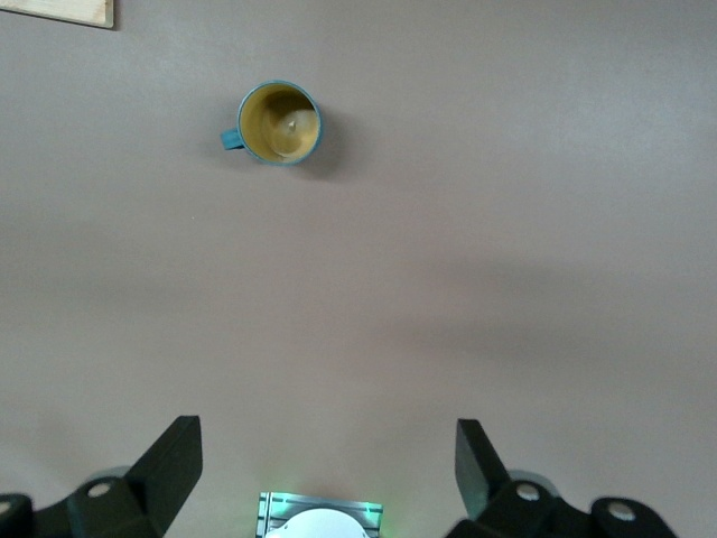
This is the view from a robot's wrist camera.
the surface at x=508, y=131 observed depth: 53 centimetres
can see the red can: No
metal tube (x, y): Metal tube not visible
